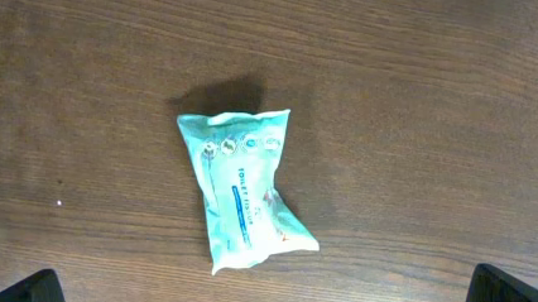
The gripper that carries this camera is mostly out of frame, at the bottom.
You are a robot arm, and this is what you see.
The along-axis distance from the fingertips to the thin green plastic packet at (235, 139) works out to nineteen centimetres.
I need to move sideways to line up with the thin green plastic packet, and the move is two centimetres to the left.
